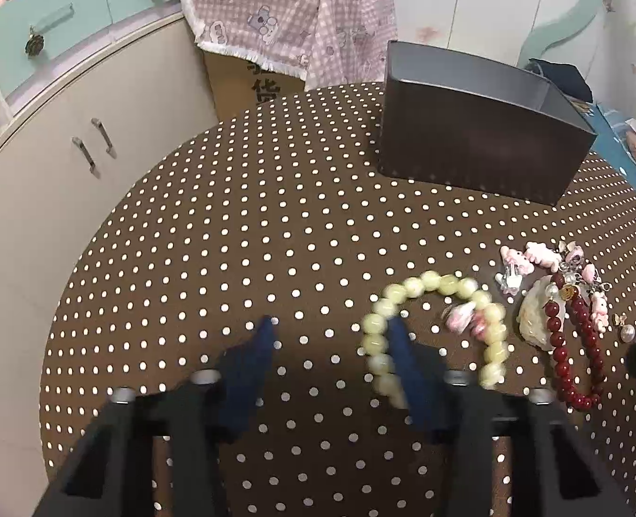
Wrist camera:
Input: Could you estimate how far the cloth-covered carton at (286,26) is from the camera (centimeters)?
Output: 57.0 cm
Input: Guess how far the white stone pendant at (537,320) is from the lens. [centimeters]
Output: 11.2 cm
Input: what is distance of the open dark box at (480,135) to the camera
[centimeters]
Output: 13.8 cm
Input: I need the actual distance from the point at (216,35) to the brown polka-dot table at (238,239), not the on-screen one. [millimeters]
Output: 852 mm
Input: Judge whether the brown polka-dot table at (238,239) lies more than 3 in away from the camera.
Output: yes
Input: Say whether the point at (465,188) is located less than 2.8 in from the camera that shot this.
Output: no
